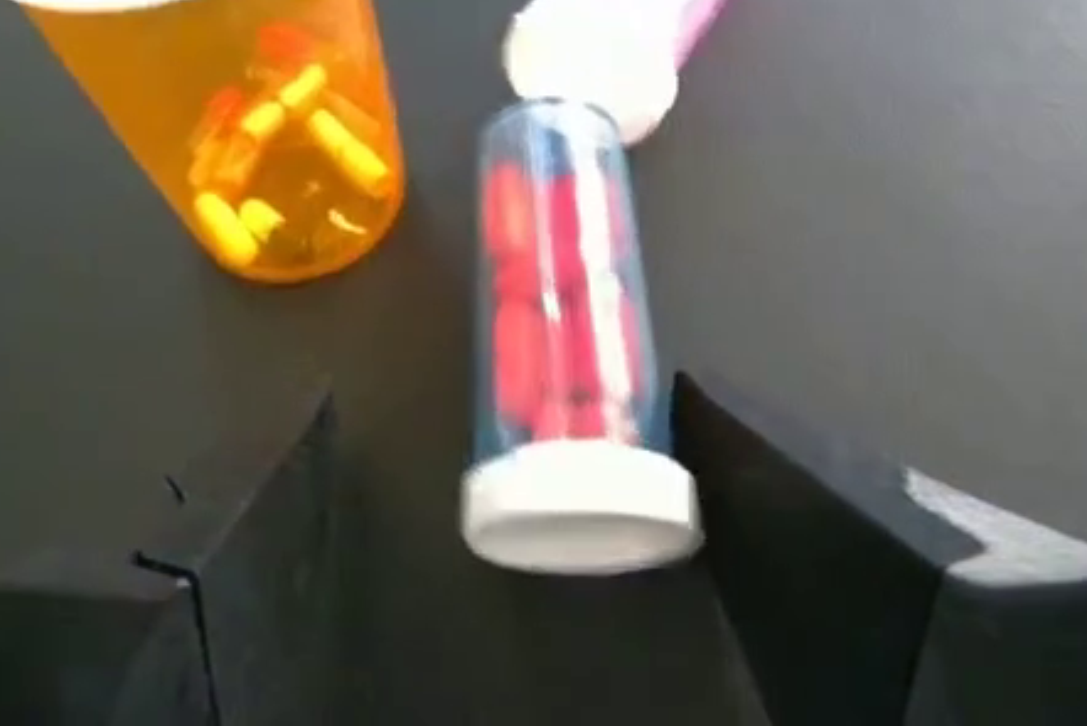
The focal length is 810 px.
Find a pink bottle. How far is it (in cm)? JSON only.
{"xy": [603, 35], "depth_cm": 12.3}
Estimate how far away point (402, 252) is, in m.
0.134
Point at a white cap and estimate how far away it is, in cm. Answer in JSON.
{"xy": [581, 505], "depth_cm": 8.3}
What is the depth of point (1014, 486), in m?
0.103
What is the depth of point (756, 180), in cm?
13.2
